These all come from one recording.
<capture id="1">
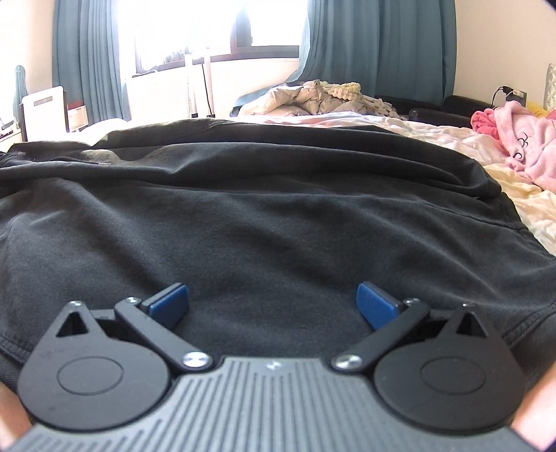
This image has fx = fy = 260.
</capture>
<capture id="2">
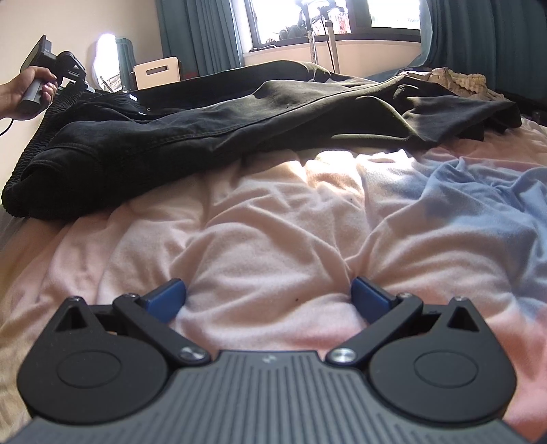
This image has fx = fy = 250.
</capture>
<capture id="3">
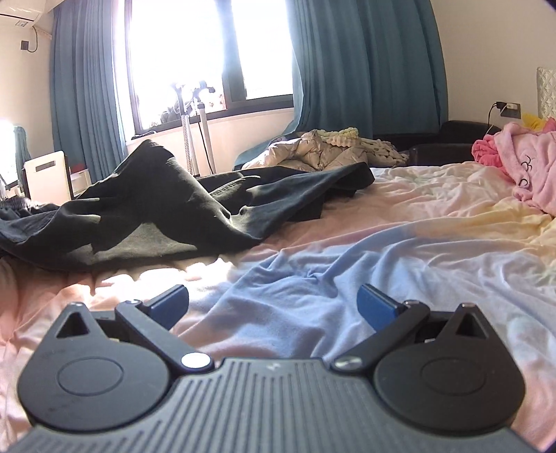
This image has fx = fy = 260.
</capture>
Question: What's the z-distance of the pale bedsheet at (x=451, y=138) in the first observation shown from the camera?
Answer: About 48.8 cm.

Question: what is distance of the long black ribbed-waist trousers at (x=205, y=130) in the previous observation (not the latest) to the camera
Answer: 25.0 cm from the camera.

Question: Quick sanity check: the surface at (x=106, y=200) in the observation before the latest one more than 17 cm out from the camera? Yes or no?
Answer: yes

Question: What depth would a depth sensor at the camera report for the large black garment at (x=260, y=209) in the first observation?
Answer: It's about 20.4 cm away.

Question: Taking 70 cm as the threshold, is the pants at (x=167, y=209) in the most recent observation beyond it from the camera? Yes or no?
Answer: no

